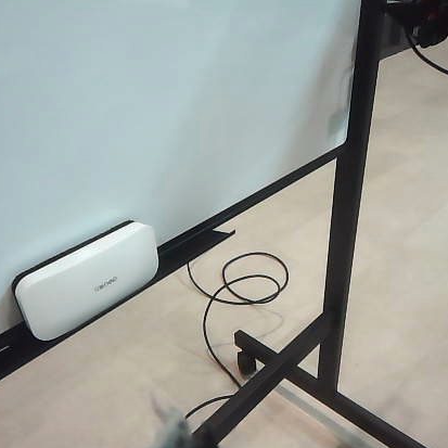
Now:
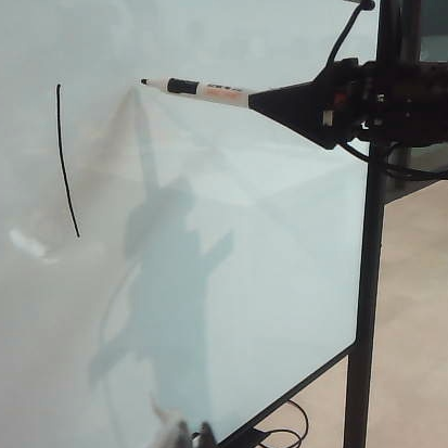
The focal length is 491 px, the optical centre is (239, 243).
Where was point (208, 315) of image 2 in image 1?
[133, 33]
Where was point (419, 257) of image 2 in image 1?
[412, 113]
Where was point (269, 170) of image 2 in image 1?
out of view
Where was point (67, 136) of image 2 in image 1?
out of view
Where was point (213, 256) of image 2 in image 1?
out of view
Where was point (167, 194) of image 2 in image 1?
out of view
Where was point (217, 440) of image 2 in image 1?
[163, 238]
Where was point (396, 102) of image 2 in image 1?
moved
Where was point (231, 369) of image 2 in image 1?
[177, 137]
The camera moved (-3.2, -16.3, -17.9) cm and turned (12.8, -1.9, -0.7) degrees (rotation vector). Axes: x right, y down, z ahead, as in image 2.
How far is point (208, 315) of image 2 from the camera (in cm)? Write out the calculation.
Same point in image 1: (133, 33)
Lens distortion: small
With the camera's turn undone = (133, 33) rotated by (-12.8, 1.9, 0.7) degrees = (158, 153)
Parallax in y = 153 - 315 = -162 px
Pixels from centre = 153 - 243 = -90 px
Depth = (focal length · move down - pixels from centre · move ahead) / parallax = (491 · (-16.3) - (-90) · (-17.9)) / (-162) = (-8003.3 - 1611) / (-162) = -9614.3 / (-162) = 59.3 cm
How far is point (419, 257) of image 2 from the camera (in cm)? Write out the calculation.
Same point in image 1: (412, 113)
Lens distortion: small
With the camera's turn undone = (412, 113) rotated by (-12.8, 1.9, 0.7) degrees = (425, 227)
Parallax in y = 227 - 257 = -30 px
Pixels from centre = 227 - 243 = -16 px
Depth = (focal length · move down - pixels from centre · move ahead) / parallax = (491 · (-16.3) - (-16) · (-17.9)) / (-30) = (-8003.3 - 286.4) / (-30) = -8289.7 / (-30) = 276.3 cm
